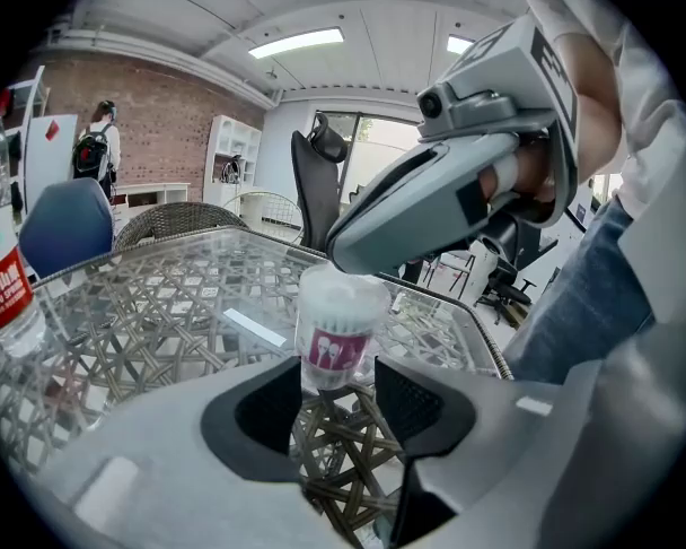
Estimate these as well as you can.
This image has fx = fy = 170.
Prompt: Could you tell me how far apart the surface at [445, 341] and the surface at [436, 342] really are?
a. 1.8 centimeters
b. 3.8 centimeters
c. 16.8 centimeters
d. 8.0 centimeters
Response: a

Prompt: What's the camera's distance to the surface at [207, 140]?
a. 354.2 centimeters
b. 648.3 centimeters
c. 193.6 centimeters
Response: c

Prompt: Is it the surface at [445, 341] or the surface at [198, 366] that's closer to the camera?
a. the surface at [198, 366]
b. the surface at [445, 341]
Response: a

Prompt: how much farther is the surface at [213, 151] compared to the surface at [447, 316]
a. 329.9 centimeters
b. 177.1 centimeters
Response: b

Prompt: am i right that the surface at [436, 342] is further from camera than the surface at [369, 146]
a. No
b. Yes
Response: a

